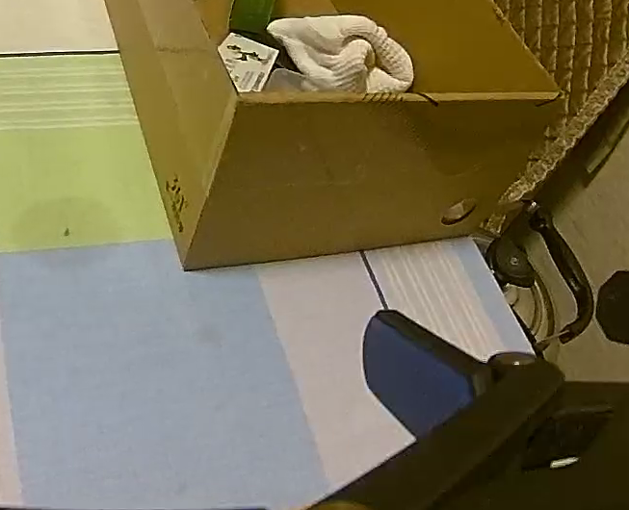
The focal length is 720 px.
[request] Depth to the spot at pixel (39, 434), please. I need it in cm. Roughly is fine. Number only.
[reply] 32
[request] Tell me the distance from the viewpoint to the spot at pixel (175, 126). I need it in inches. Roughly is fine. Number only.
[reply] 15
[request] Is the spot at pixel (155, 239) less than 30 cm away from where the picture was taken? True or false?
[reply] False
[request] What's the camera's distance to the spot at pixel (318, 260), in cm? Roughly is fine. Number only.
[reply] 44
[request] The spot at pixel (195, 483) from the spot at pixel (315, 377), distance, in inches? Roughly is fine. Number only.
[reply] 4
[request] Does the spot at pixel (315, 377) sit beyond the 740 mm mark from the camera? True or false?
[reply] False
